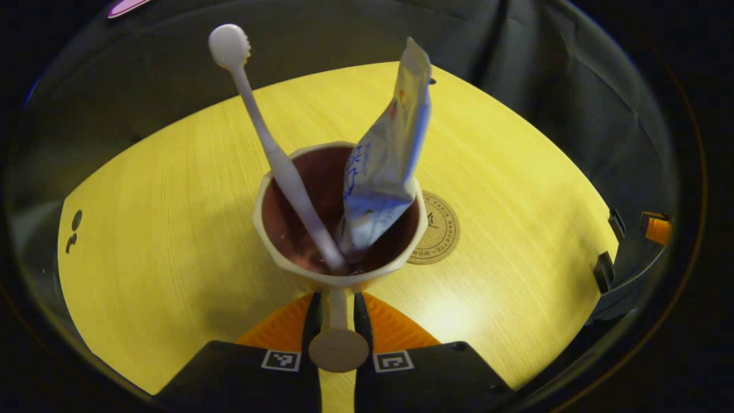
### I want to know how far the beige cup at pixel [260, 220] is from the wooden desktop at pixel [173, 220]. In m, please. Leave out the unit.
0.204

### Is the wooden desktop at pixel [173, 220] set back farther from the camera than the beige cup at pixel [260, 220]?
Yes

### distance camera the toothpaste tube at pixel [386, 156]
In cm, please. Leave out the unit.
8.1

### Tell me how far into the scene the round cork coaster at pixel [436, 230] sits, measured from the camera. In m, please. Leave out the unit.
0.222

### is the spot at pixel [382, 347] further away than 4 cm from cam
Yes

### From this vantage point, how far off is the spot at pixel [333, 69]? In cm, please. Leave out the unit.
39.0

